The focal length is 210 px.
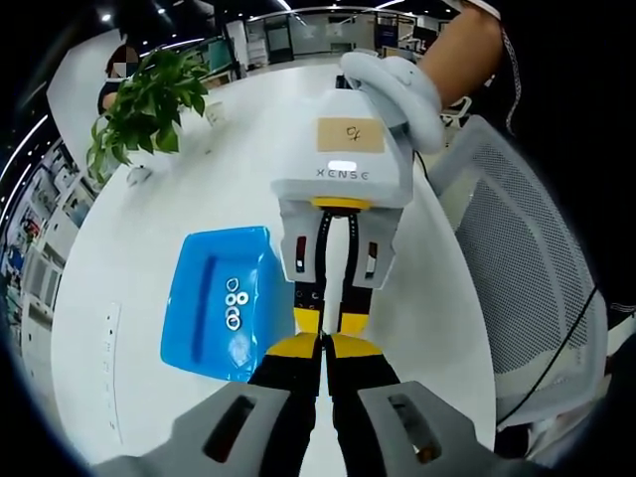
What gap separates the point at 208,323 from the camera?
0.719 ft

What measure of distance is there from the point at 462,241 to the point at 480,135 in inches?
7.12

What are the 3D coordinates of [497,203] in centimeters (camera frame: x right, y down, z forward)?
(25.8, -5.3, 22.5)

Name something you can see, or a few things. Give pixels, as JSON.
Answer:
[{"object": "mesh office chair", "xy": [517, 268]}]

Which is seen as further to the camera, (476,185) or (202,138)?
(202,138)

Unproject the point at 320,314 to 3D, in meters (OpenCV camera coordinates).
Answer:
(-0.001, 0.058, 0.155)

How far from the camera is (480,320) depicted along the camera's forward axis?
0.634 feet

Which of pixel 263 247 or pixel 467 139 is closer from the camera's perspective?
pixel 263 247

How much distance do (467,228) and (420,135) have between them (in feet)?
0.959

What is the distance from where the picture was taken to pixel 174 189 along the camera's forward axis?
39.2 centimetres

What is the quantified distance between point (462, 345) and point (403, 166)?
0.750 feet

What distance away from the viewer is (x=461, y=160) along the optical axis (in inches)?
10.89

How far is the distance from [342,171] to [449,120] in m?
2.261

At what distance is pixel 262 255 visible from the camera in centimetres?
21.2

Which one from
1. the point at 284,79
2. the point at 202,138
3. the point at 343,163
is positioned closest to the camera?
the point at 343,163

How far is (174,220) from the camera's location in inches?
13.09

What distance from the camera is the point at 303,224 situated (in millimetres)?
146

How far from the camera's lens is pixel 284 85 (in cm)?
78.2
